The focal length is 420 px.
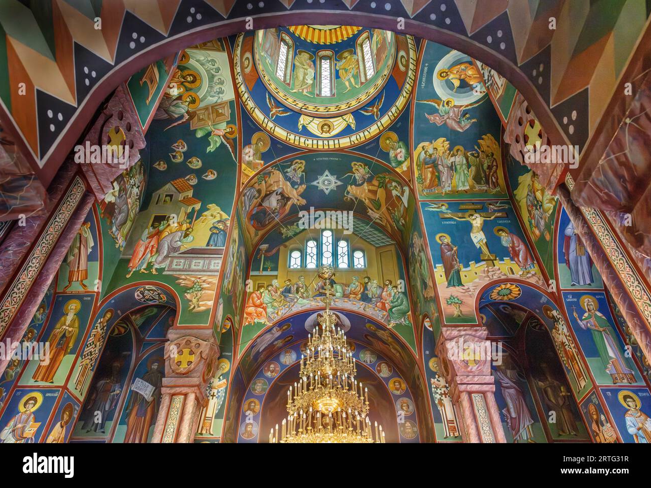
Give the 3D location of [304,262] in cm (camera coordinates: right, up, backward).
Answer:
(-72, -64, -1423)

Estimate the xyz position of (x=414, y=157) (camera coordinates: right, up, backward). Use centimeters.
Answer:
(248, 241, -1155)

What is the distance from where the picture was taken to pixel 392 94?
1169 cm

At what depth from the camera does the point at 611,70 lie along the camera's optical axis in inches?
168

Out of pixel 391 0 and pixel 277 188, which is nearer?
pixel 391 0

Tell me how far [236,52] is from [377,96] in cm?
407

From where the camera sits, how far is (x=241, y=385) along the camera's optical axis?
13134mm

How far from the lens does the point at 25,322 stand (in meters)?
4.94

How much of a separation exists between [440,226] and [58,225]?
8.67 m

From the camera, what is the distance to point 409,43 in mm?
10569

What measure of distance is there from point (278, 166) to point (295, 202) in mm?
1689

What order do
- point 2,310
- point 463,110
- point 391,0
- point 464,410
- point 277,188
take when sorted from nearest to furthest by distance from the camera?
point 2,310 < point 391,0 < point 464,410 < point 463,110 < point 277,188

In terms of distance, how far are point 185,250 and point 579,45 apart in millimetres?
9366

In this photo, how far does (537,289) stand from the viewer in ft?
33.2

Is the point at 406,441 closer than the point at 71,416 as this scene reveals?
No

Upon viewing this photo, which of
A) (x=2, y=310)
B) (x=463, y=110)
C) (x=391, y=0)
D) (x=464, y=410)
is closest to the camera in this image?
(x=2, y=310)

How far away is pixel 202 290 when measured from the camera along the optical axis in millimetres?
10369

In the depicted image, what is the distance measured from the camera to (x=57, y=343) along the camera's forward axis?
869cm

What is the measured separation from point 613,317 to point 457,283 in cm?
331

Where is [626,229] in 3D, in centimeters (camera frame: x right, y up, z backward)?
(323, 15, -448)

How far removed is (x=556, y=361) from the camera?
10934 millimetres

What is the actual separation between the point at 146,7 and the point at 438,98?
7.44m
